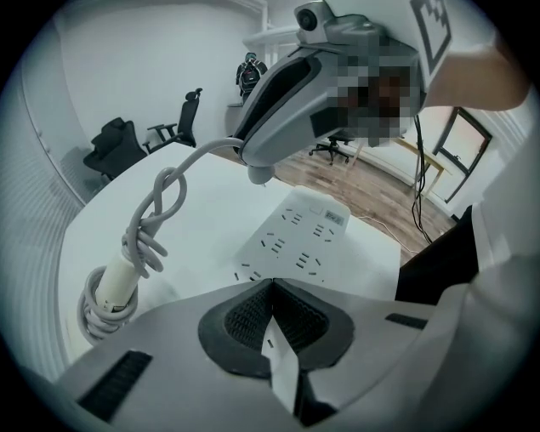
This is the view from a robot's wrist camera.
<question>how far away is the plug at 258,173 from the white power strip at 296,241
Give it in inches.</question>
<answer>3.0 inches or so.</answer>
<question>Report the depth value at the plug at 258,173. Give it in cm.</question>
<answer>Depth: 10.1 centimetres.</answer>
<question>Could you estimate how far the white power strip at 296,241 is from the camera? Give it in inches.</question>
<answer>Roughly 5.1 inches.</answer>
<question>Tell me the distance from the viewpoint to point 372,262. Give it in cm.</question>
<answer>I'd say 15.5 centimetres.</answer>
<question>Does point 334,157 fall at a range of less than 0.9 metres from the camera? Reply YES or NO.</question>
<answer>NO</answer>
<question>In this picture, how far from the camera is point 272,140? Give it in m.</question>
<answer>The camera is 0.069 metres from point 272,140.</answer>
